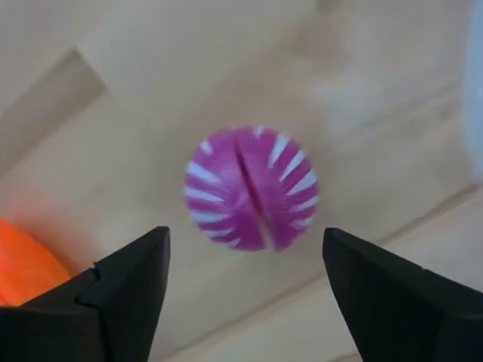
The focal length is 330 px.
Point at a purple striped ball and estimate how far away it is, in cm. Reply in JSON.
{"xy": [250, 181], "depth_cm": 13.1}
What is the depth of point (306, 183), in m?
0.135
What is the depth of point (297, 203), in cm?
13.3
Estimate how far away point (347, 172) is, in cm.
16.4
